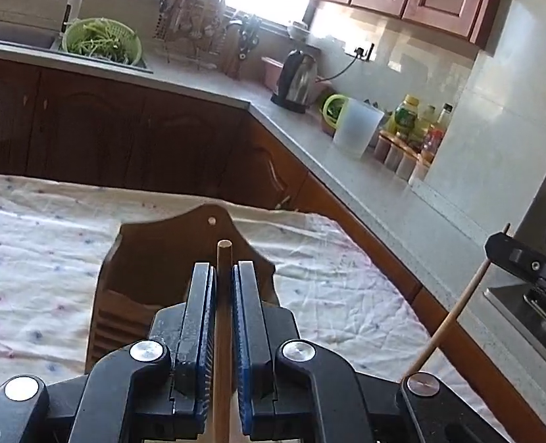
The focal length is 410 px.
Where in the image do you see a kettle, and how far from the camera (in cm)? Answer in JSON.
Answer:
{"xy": [300, 77], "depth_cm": 146.1}

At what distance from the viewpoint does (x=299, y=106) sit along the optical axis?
1511 millimetres

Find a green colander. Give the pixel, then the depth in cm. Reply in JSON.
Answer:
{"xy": [102, 44], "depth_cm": 127.3}

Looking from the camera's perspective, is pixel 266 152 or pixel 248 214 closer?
pixel 248 214

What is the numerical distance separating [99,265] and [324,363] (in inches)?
17.99

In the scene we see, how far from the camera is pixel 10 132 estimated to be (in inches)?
42.57

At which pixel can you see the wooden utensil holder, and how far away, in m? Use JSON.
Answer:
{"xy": [159, 265], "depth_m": 0.348}

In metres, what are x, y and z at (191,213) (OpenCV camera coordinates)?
(-0.068, -0.007, 0.336)

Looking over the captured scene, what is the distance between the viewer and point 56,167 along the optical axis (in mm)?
1223

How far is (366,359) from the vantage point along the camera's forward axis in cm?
52.3

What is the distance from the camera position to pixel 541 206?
2.729 feet

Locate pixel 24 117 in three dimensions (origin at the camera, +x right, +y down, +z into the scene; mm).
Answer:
(-781, -313, 1077)

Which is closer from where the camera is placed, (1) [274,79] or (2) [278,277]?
(2) [278,277]

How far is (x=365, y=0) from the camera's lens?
1275 millimetres

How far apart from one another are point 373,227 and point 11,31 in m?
1.455

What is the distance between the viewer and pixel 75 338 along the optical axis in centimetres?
36.7

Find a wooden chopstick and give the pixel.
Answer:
(220, 428)

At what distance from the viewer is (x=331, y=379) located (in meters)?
0.073

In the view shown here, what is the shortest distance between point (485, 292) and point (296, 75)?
3.504 feet

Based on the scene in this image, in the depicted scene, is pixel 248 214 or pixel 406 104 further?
pixel 406 104

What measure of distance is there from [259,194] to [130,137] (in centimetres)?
47.3

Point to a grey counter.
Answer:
(370, 172)
